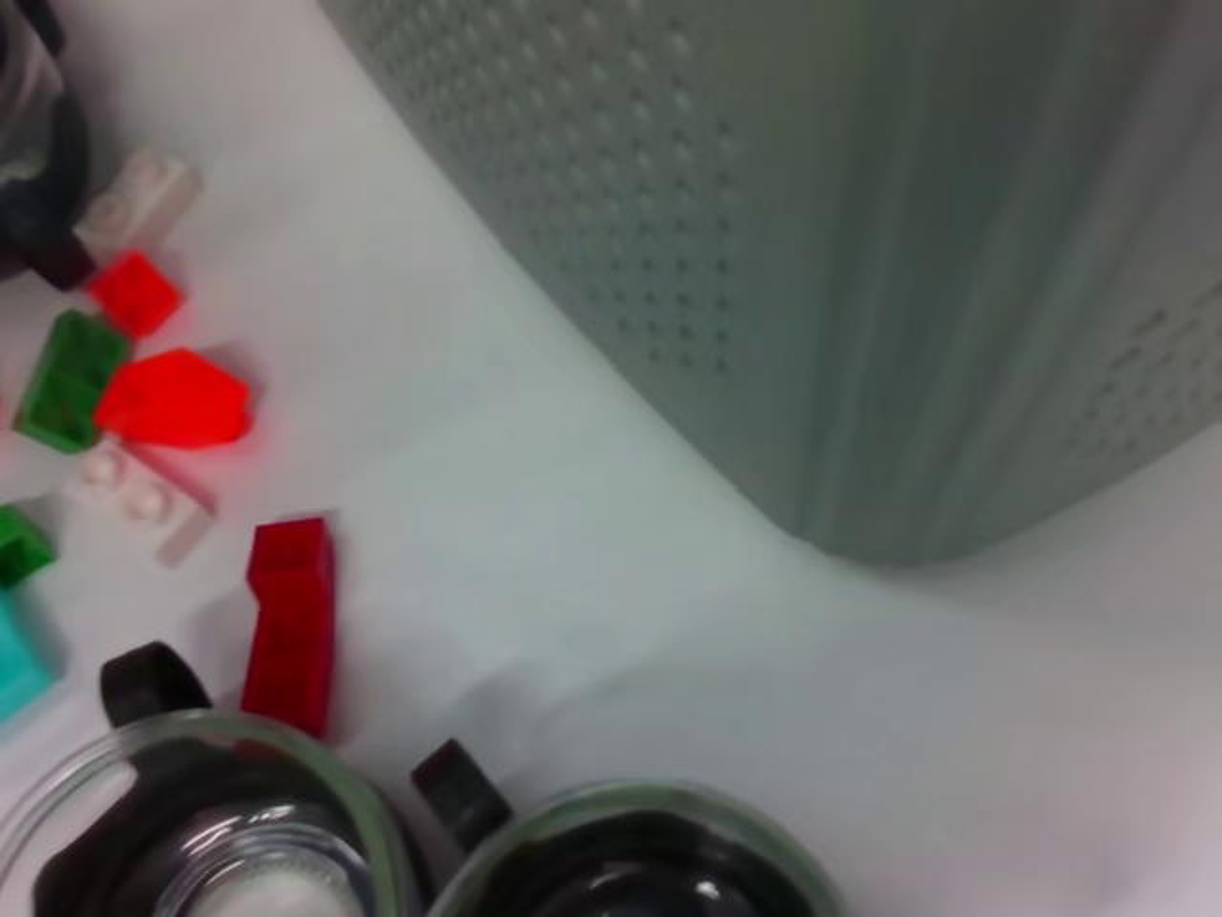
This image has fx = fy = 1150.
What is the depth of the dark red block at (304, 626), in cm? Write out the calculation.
Actual span ≈ 1.7 cm
Opposite edges: (256, 624), (334, 628)
Span in the image = sqrt((334 - 256)^2 + (628 - 624)^2) = 78 px
Depth = focal length * actual span / span in the image = 1150 * 1.7 / 78 = 25.1 cm
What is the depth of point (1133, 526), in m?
0.256
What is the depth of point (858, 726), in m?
0.243
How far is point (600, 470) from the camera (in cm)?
27.3
